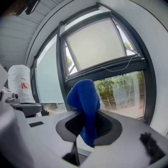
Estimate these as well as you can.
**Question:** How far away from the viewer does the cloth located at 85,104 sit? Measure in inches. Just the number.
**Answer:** 3.5

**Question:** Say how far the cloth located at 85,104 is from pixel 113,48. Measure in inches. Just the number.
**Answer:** 29.8

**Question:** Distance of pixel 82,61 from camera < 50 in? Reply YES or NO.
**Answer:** YES

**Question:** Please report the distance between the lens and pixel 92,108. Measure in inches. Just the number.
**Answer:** 3.3

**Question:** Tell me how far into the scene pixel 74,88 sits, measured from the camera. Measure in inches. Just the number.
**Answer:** 4.4

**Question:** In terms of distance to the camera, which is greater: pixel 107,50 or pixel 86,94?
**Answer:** pixel 107,50

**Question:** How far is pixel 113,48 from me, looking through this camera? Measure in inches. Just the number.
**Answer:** 19.7

